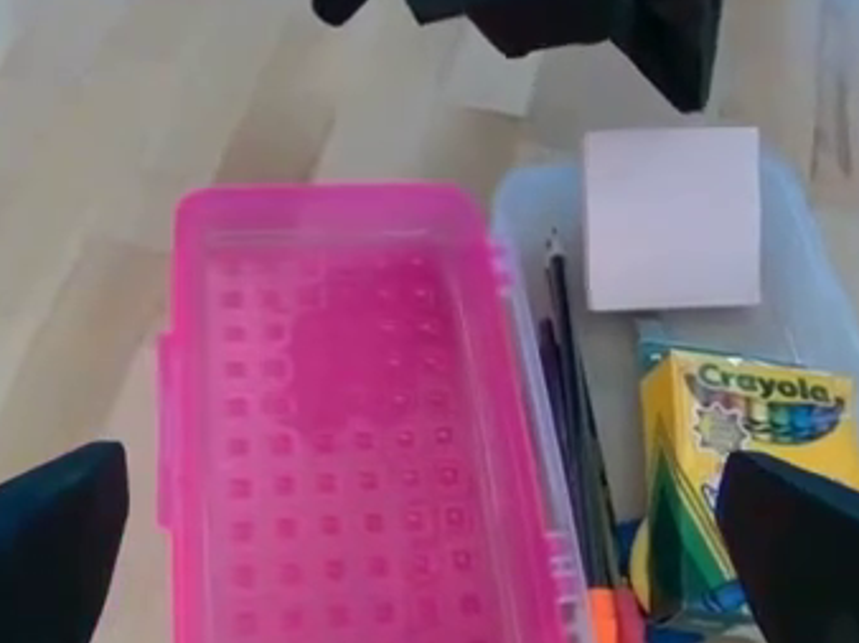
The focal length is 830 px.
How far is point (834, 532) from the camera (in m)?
0.084
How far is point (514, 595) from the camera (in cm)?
31.3
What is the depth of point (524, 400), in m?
0.325
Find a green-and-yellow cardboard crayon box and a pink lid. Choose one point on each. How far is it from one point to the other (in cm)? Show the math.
Green-and-yellow cardboard crayon box: at (725, 402), depth ≈ 30.0 cm
Pink lid: at (351, 481), depth ≈ 33.3 cm
Gap in the image plane ≈ 14.1 cm
Depth gap = 33.3 − 30.0 = 3.3 cm
Distance = √(gap in the image plane² + depth gap²) = √(14.1² + 3.3²) = 14.5 cm
